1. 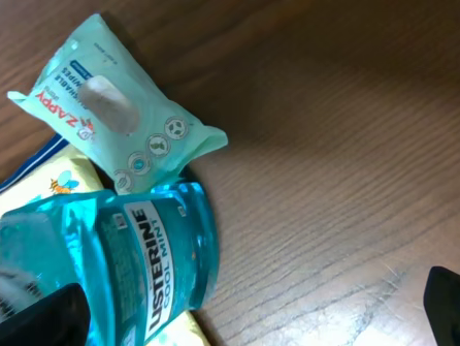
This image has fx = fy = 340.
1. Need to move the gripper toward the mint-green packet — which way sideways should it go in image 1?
Left
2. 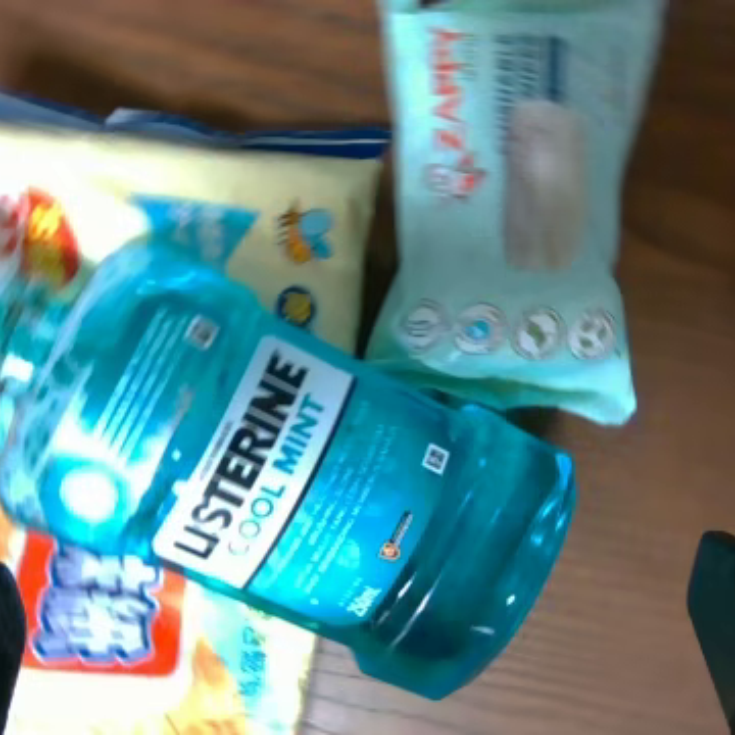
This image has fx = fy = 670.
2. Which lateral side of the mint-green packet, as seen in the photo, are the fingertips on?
Left
